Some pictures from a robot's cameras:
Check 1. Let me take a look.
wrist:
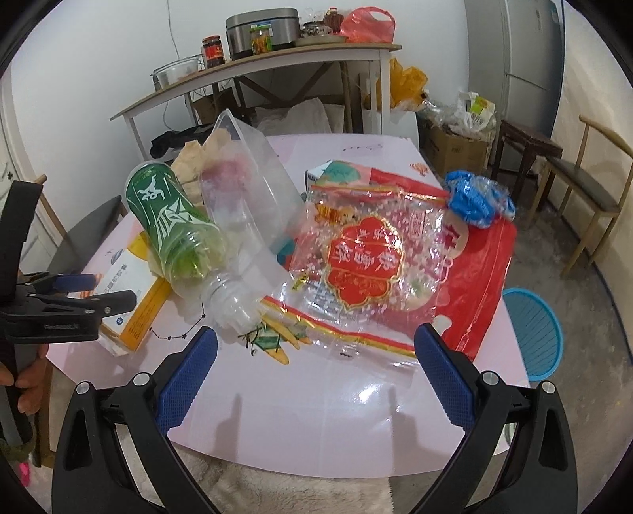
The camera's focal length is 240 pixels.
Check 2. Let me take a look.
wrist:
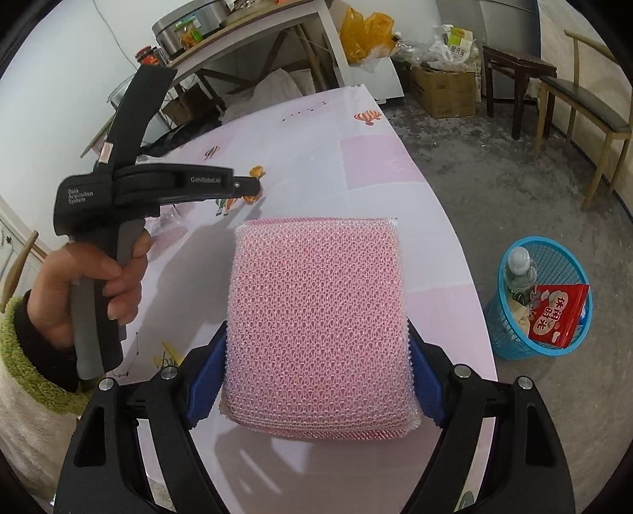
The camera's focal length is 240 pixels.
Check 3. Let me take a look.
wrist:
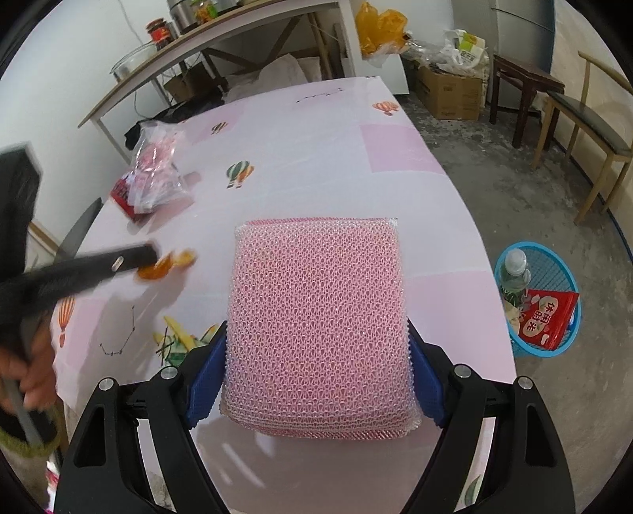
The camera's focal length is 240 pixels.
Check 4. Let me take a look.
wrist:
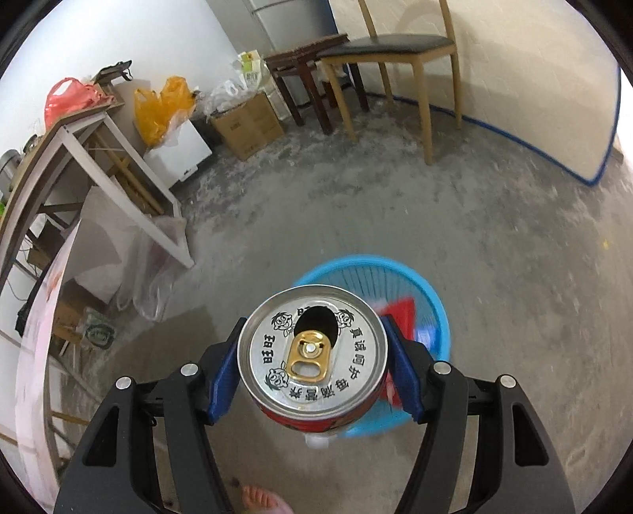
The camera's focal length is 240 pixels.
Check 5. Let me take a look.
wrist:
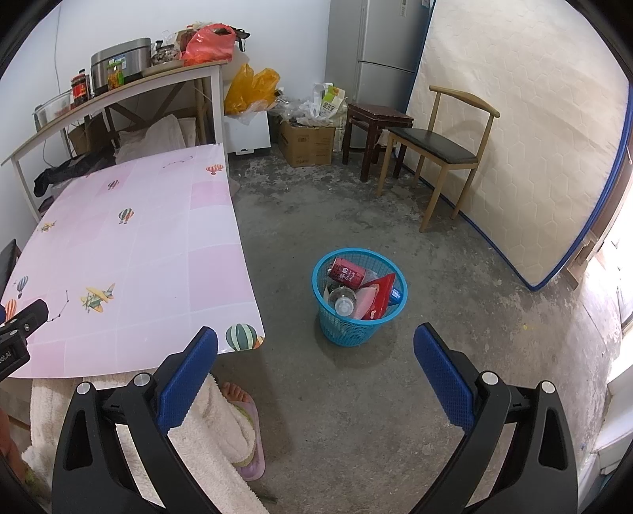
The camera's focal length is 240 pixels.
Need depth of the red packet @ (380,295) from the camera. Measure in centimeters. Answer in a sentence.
It's about 59.6 cm away.
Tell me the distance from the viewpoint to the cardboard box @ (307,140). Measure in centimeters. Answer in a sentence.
The camera is 142.5 cm from the cardboard box @ (307,140).
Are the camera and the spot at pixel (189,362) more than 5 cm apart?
Yes.
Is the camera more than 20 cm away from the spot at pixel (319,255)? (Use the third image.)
No.
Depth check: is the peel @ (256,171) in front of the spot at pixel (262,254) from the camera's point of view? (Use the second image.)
No.
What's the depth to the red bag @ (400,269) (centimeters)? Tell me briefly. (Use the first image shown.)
Around 18.6 cm.
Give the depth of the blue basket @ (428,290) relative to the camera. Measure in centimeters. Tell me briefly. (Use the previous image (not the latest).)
About 29.1 cm from the camera.
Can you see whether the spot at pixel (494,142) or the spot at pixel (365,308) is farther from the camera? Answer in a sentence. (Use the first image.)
That would be the spot at pixel (494,142).
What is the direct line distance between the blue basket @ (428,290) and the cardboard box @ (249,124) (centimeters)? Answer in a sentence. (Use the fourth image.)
My estimate is 117.3 cm.
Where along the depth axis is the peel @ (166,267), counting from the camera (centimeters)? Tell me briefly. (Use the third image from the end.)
Approximately 17.3 cm.
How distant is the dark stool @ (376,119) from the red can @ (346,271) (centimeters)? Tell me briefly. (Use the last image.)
Just about 99.4 cm.
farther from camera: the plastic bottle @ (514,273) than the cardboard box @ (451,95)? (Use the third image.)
No.
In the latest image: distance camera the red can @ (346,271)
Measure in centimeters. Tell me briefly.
Depth: 63.7 cm.
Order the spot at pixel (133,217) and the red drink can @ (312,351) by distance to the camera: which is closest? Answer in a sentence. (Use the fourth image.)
The red drink can @ (312,351) is closer to the camera.
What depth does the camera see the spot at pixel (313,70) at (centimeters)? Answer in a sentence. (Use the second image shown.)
Its depth is about 104.5 cm.
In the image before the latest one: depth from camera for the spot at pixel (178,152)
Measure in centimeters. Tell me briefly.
Somewhere near 118.3 cm.
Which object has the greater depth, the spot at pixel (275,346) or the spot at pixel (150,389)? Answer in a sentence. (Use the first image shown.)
The spot at pixel (275,346) is further away.
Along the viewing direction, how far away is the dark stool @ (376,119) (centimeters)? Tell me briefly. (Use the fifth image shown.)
Maybe 114.9 cm.
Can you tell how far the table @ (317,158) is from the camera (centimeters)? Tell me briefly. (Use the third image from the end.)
Roughly 23.5 cm.
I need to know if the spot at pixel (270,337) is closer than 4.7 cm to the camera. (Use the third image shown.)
No.
